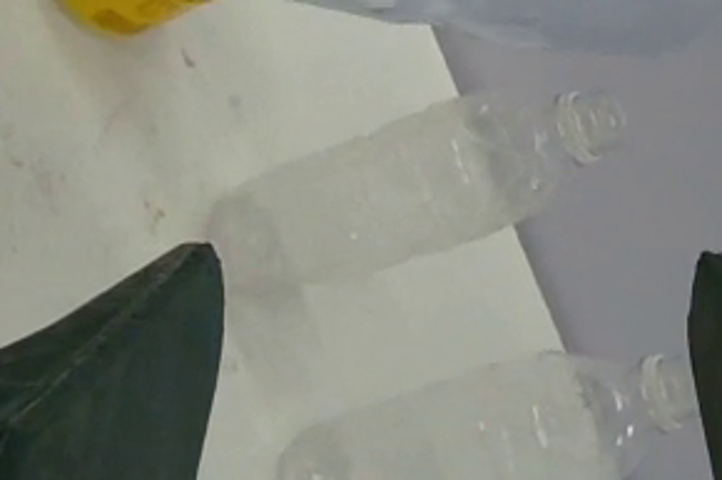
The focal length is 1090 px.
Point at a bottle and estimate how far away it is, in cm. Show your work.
Location: (449, 172)
Endpoints: (395, 123), (442, 246)
Apparent size = sqrt((442 - 395)^2 + (246 - 123)^2) = 132 px
True size: about 5.9 cm
Distance = focal length * true size / apparent size = 1090 * 5.9 / 132 = 48.7 cm
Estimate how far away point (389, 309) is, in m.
0.644
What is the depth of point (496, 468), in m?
0.466
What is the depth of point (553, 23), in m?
0.200
